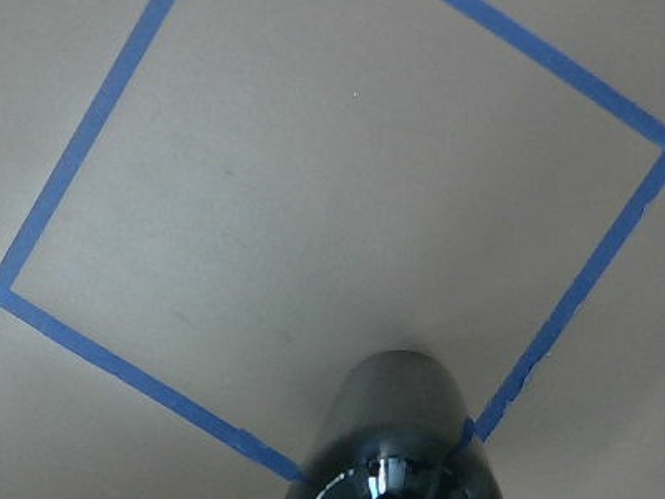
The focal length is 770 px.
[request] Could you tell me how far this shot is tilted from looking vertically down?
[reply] About 6 deg
